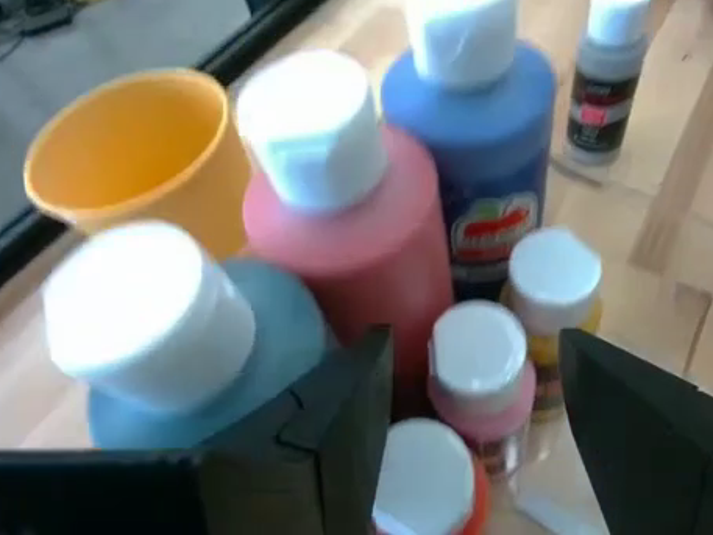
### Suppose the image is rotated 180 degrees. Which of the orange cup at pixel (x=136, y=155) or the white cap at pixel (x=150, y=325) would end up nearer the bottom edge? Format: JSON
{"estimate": "the orange cup"}

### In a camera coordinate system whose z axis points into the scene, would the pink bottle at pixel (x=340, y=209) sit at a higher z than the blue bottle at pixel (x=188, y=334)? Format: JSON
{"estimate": "yes"}

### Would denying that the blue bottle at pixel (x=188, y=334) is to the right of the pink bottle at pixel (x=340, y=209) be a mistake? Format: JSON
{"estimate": "no"}

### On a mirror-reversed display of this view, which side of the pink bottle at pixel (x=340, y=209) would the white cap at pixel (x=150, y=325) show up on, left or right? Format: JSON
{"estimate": "right"}

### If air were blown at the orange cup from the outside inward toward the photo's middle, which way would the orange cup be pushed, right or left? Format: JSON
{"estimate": "right"}

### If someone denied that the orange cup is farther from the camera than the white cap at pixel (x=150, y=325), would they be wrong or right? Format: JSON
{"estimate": "wrong"}

